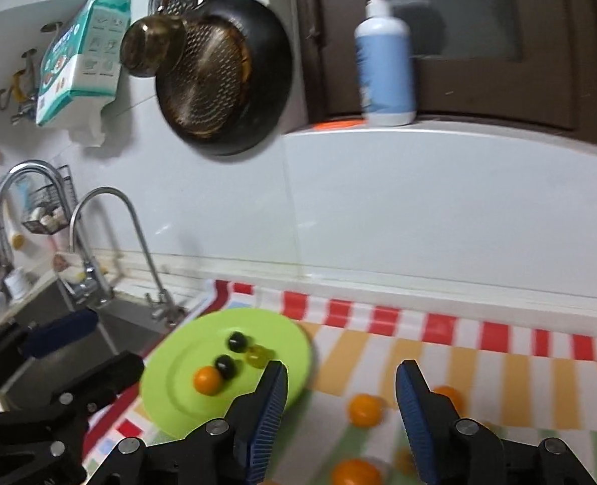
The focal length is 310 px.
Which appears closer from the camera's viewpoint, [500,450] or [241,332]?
[500,450]

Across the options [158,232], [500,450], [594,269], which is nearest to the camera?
[500,450]

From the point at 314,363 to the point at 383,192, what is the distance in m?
0.22

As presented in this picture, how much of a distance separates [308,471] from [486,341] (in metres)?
0.26

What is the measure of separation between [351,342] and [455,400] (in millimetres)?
163

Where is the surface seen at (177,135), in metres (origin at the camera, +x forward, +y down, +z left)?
(0.410, -0.159, 0.178)

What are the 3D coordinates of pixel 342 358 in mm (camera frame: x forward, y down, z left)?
(348, 138, -51)

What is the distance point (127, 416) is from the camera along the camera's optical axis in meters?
0.30

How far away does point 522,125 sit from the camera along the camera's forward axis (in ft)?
0.94

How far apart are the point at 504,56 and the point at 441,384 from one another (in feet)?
1.33

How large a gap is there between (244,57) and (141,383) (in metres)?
0.40

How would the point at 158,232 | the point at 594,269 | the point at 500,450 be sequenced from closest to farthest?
the point at 500,450 < the point at 594,269 < the point at 158,232

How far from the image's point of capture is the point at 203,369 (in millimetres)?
317

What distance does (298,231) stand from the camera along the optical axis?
16.78 inches

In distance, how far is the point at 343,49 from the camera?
35.3cm

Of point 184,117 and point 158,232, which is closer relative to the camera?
point 184,117

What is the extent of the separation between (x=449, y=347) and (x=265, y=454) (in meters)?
0.33

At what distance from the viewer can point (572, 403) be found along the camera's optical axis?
0.657 feet

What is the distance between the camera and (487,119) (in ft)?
1.02

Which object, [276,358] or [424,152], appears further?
[276,358]

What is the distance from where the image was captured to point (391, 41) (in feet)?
0.90

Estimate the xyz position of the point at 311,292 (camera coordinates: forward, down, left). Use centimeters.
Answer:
(43.9, 7.1, -1.8)

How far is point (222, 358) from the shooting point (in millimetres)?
337
